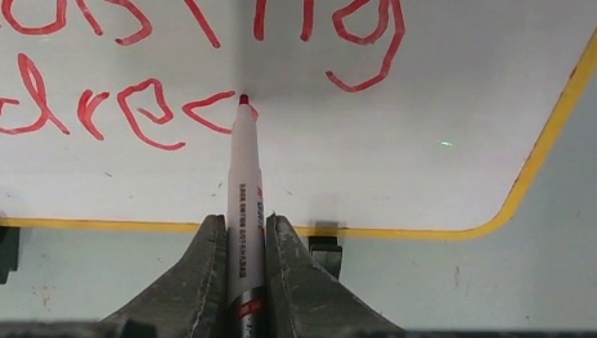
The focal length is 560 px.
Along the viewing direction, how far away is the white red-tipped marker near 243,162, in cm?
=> 15.8 cm
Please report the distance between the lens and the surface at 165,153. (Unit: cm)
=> 21.2 cm
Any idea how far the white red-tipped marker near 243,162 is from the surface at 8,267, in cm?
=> 15.9 cm
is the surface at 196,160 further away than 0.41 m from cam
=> no
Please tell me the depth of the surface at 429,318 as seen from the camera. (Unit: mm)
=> 267 mm
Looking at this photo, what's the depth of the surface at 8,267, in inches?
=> 9.8 in
